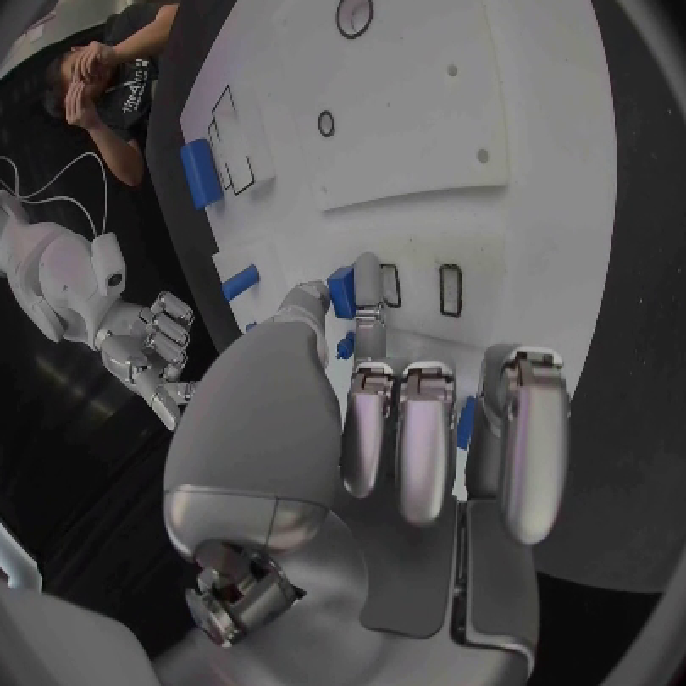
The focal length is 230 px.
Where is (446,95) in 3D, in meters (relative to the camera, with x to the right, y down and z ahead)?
(0.044, -0.082, 0.068)

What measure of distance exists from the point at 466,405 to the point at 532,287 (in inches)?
2.94

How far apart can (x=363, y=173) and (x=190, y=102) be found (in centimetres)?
26.1

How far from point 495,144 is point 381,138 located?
0.054 meters

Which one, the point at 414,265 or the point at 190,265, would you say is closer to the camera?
the point at 414,265

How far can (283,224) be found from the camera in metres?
0.181

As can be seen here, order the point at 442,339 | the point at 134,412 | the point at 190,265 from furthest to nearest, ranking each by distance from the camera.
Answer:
1. the point at 134,412
2. the point at 190,265
3. the point at 442,339

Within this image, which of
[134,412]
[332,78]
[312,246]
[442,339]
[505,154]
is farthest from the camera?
[134,412]

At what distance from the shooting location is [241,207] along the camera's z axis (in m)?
0.208

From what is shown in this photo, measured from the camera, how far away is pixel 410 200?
4.33 inches

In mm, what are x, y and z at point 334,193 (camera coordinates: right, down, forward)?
(-5, -73, 128)

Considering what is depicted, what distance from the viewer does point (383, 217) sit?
12.5cm

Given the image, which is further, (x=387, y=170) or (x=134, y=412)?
(x=134, y=412)

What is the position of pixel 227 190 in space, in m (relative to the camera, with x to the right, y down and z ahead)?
(-0.125, -0.133, 0.209)

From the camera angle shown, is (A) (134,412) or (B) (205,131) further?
(A) (134,412)

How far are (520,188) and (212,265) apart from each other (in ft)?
1.304

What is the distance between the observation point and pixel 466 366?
0.134m

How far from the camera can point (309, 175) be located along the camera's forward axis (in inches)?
5.18

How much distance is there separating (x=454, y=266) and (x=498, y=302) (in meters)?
0.027

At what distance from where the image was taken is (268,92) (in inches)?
4.87

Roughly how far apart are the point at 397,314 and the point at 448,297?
36 millimetres

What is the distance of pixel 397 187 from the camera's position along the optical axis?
10.3 cm

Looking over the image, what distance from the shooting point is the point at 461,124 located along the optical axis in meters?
0.071
